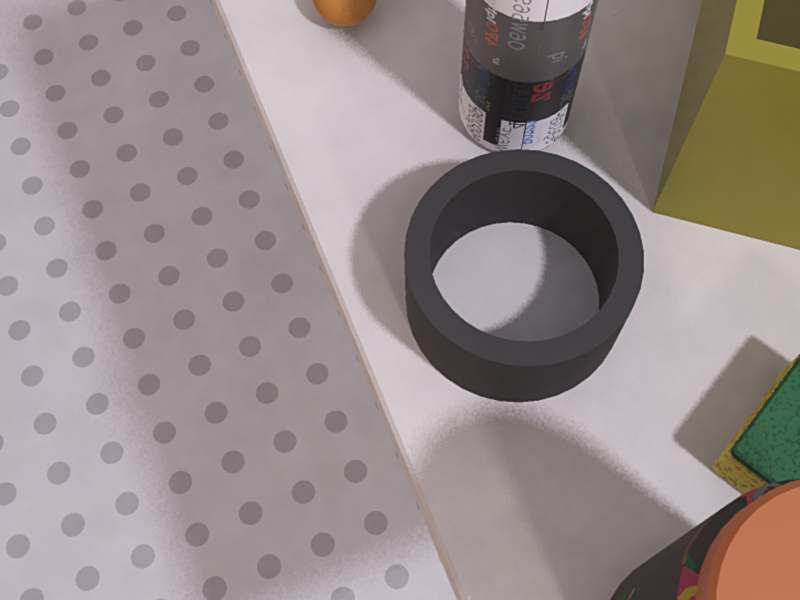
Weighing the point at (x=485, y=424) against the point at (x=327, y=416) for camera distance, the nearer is the point at (x=485, y=424).
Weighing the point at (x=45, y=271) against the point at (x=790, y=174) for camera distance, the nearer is the point at (x=790, y=174).
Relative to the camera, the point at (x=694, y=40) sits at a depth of 19.4 inches.
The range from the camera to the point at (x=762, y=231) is 17.8 inches.
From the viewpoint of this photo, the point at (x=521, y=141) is 18.2 inches away.
